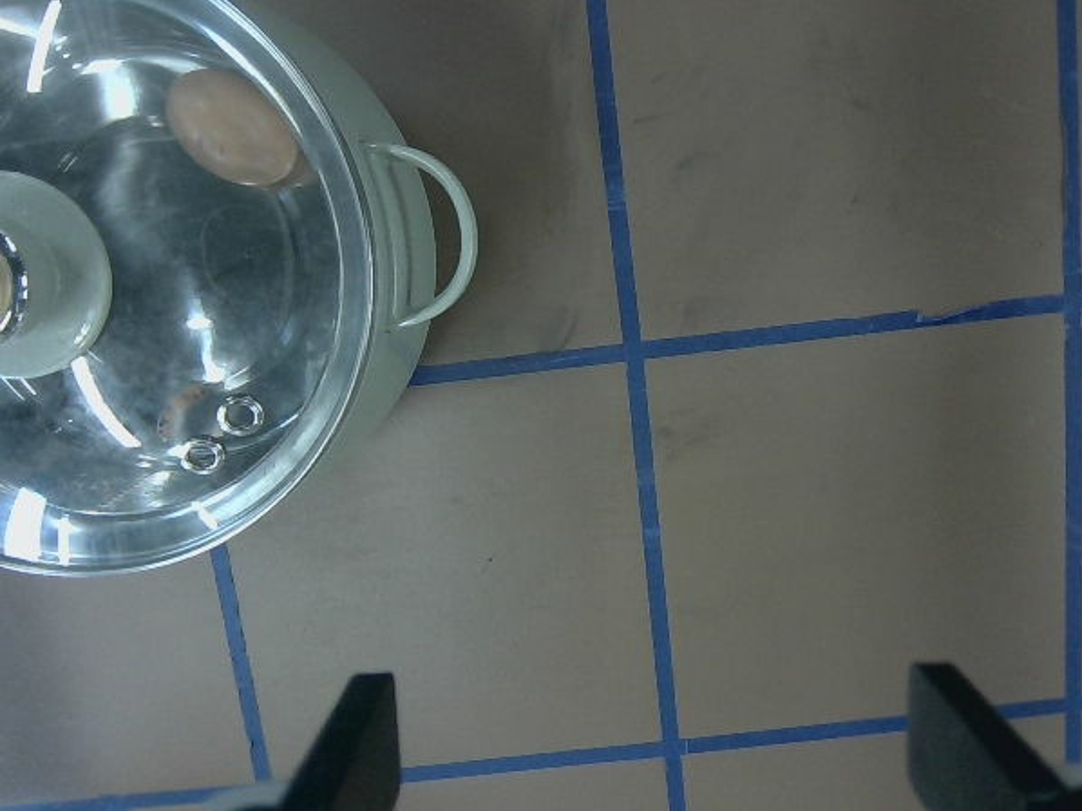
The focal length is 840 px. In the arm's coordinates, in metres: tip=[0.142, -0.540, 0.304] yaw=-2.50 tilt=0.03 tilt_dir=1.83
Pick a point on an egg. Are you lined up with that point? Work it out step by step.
Egg: at (236, 133)
Going straight down, the gripper lands at: (612, 418)
Error right in the image ≈ -0.165 m
Error up in the image ≈ 0.142 m
Image right, in the arm's axes = (cos(yaw), sin(yaw)) = (cos(-2.50), sin(-2.50)) = (-0.801, -0.598)
Image up, in the arm's axes = (-sin(yaw), cos(yaw)) = (0.598, -0.801)
Move = error right * image right + error up * image up = -0.165 * (-0.801, -0.598) + 0.142 * (0.598, -0.801) = (0.217, -0.015) m
Goal = tip + move = (0.142, -0.540) + (0.217, -0.015) = (0.359, -0.555) m
Length of the move = sqrt(0.217^2 + (-0.015)^2) = 0.218 m
Lined up (within 0.02 m)? 0.218 >= 0.02, so no
